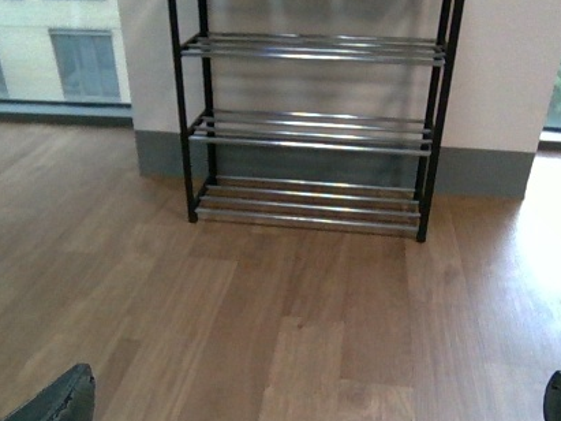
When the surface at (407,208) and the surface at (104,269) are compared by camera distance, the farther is the surface at (407,208).
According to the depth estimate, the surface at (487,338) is 87.1 centimeters from the camera.
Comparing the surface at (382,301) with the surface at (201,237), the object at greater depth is the surface at (201,237).
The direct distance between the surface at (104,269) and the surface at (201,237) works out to 20.9 centimeters.
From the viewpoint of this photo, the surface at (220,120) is 125.2 centimeters away.
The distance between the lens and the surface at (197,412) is 73.4 centimeters.
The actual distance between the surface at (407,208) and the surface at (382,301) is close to 33.3 centimeters.
